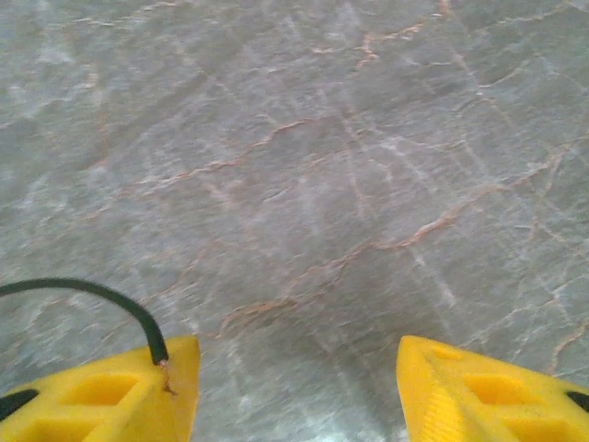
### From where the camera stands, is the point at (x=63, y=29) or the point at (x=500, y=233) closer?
point at (x=500, y=233)

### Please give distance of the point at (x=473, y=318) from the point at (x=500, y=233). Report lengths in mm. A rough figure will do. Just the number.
29

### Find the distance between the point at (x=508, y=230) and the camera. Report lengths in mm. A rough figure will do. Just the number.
119

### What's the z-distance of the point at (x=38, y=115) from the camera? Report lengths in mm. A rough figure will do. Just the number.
145

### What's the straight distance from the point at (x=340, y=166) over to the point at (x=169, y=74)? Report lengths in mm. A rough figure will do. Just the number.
76

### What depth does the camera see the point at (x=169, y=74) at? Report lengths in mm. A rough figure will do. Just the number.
139

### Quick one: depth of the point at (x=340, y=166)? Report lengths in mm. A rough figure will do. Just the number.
128

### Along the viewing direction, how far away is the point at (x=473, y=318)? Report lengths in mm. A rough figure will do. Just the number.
118

